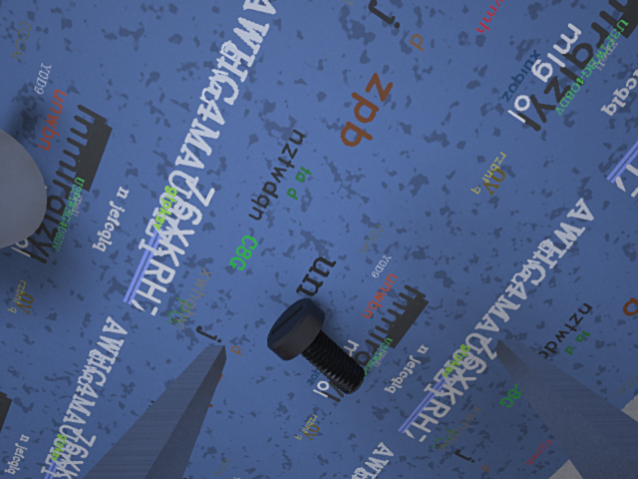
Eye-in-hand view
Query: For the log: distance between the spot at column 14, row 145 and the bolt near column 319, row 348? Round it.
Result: About 21 cm
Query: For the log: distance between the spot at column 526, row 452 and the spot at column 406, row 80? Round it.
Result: About 29 cm
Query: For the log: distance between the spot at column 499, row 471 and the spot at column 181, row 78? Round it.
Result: About 36 cm
